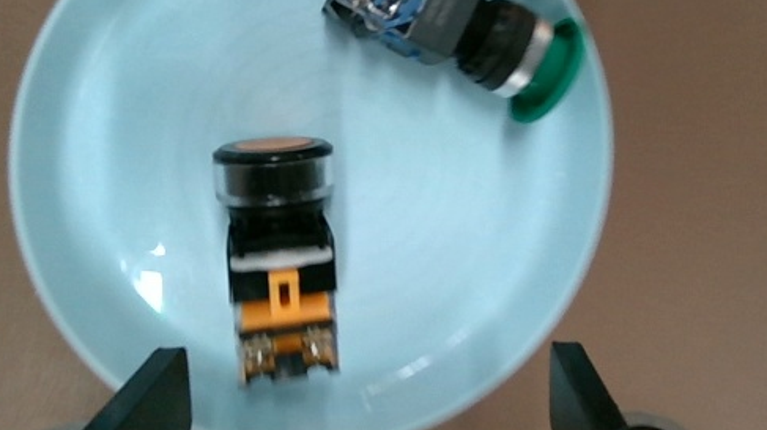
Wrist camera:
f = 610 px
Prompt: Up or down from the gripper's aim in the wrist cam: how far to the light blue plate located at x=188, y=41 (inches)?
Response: up 3.4 inches

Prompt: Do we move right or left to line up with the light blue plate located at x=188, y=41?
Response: left

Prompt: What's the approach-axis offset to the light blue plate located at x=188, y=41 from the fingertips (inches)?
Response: 1.2 inches

